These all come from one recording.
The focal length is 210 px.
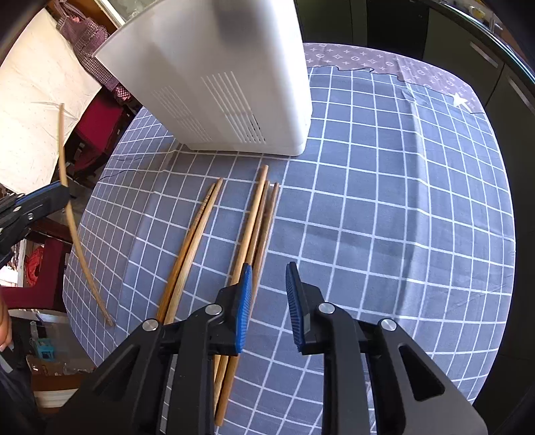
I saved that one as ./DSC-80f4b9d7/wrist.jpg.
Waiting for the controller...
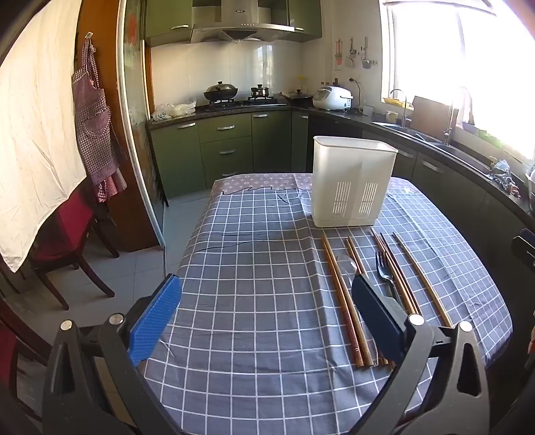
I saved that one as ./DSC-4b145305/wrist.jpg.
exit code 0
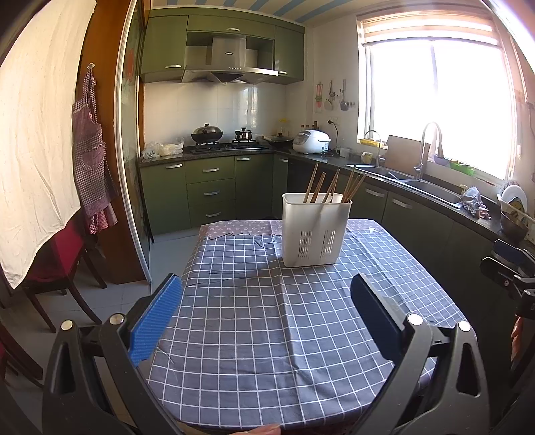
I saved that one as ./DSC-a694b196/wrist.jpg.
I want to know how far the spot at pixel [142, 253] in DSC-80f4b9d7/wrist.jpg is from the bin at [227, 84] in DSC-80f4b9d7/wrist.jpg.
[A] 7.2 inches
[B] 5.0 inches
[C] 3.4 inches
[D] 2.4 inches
[A]
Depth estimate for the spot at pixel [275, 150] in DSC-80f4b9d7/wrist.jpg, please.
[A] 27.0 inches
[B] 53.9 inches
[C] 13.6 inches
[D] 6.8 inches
[D]
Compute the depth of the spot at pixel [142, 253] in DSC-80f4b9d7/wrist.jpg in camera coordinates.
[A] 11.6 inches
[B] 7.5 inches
[B]
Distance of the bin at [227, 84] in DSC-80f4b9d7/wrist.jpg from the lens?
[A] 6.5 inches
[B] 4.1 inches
[B]
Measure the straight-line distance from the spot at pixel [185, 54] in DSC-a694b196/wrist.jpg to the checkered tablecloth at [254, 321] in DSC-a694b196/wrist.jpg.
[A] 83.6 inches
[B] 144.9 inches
[A]
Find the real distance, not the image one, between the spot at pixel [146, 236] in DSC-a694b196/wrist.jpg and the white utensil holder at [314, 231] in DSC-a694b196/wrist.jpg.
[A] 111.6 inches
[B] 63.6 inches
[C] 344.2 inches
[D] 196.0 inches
[B]
